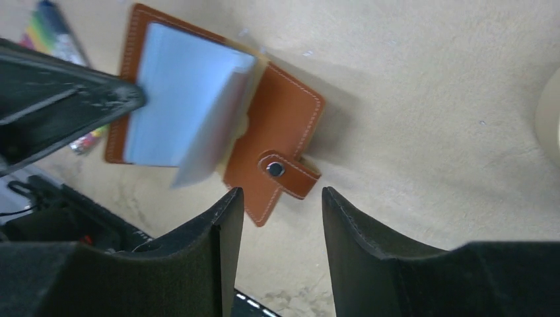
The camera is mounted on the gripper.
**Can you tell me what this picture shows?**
Two black gripper fingers are poised near an open brown notebook-like item with a snap strap on a pale surface, with other dark equipment and colourful items at the left.

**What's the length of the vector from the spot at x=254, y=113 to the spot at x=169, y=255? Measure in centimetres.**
Approximately 15.8 cm

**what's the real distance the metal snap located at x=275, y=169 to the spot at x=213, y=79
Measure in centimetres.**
Approximately 7.4 cm

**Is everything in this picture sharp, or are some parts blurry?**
Some parts are blurry, especially the pale pages and the dark shape at the upper left.

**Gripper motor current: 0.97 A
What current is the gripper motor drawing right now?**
0.97 A

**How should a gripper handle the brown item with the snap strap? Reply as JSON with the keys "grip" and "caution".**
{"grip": "pinch the brown cover or its strap gently from both sides", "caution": "avoid creasing or tearing the loose pages"}

